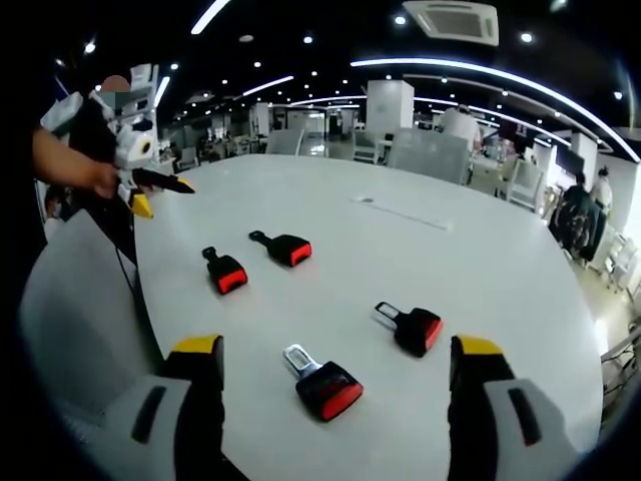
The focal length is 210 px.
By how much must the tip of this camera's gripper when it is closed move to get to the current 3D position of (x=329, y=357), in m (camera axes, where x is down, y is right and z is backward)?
(0.060, -0.004, -0.083)

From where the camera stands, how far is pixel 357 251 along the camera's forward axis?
386 mm

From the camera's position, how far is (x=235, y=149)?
4539mm

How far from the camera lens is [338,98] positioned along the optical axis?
5489 mm

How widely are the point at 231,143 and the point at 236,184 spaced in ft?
15.985

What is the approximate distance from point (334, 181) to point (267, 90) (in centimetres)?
679.2

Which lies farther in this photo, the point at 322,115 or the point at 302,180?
the point at 322,115

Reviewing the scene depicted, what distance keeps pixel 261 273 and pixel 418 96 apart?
6.707 meters

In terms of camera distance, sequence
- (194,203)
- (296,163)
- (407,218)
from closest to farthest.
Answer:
(407,218)
(194,203)
(296,163)

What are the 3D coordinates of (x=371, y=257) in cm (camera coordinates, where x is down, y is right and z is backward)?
(2.0, 7.6, -37.2)

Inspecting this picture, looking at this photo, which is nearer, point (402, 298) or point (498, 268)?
point (402, 298)

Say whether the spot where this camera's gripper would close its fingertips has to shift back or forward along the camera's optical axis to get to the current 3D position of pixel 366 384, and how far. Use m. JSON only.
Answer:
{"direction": "forward", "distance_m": 0.054}

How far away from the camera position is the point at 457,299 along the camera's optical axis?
0.274 m

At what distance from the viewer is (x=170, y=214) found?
561 millimetres

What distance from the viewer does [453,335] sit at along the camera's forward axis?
221 millimetres

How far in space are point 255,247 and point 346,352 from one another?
269 millimetres

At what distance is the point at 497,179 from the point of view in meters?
1.861

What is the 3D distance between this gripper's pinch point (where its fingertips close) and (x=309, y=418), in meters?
0.104

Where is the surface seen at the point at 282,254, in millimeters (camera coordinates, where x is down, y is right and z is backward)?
(14, -74, -338)

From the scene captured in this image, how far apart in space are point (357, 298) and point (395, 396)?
0.483 feet

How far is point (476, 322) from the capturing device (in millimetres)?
233

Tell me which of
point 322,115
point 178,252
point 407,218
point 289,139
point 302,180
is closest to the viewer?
point 178,252

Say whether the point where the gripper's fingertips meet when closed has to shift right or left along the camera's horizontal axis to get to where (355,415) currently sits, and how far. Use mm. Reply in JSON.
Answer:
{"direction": "right", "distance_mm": 21}

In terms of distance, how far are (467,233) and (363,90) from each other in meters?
6.541

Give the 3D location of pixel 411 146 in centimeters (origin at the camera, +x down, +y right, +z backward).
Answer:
(-55.1, 46.0, -102.6)

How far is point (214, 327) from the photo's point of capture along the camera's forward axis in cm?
23.2
